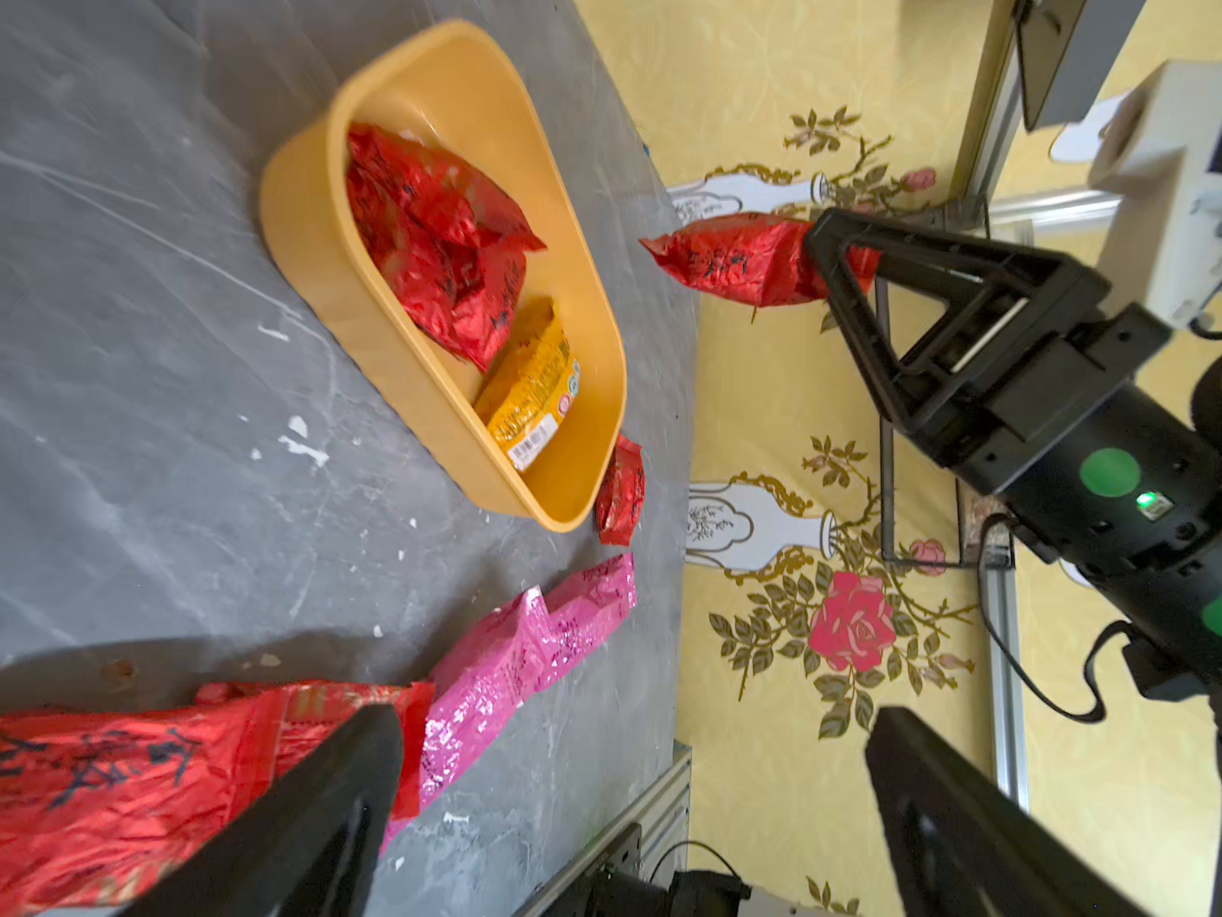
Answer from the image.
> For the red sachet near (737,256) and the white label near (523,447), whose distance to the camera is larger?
The more distant is the white label.
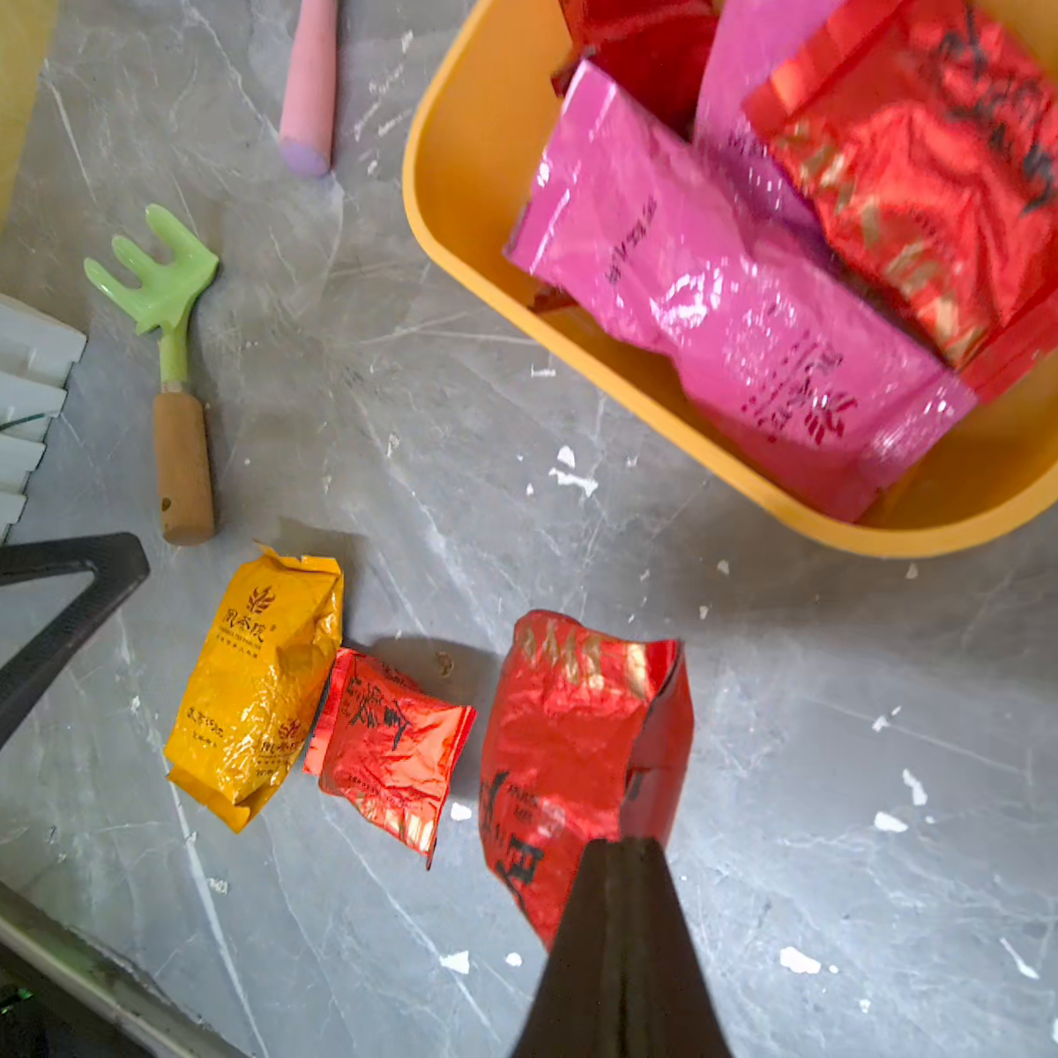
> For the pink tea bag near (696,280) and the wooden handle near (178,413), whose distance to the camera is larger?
The more distant is the wooden handle.
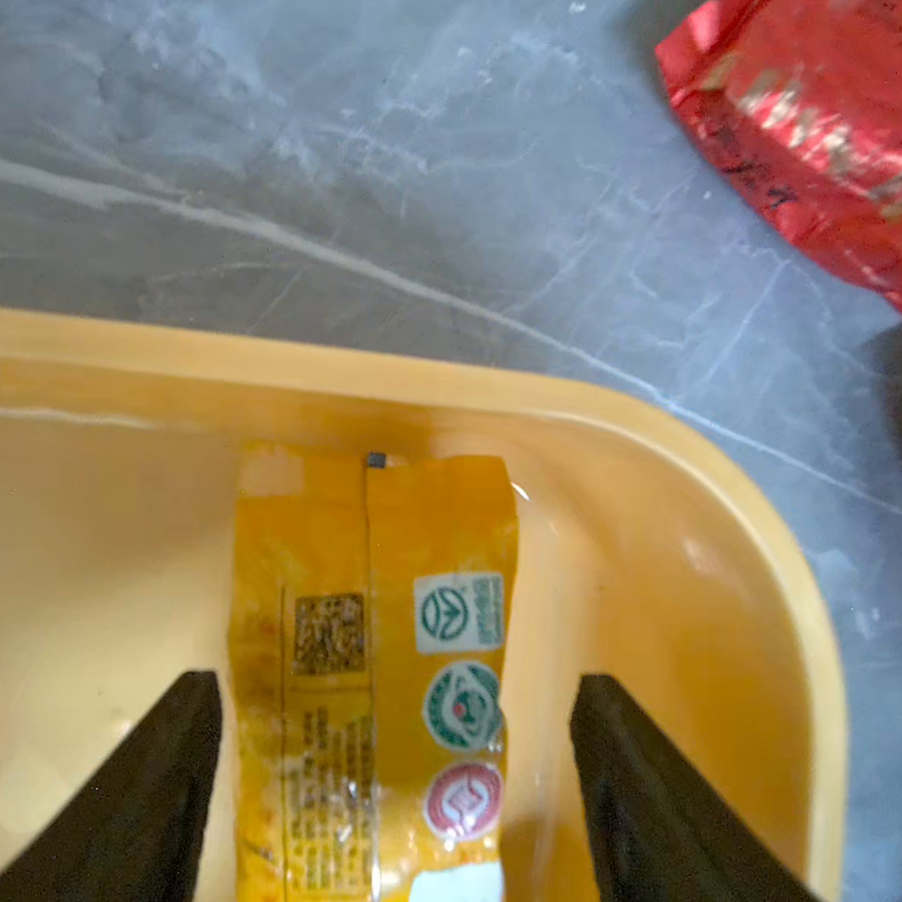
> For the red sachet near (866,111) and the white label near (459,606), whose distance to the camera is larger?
The more distant is the red sachet.
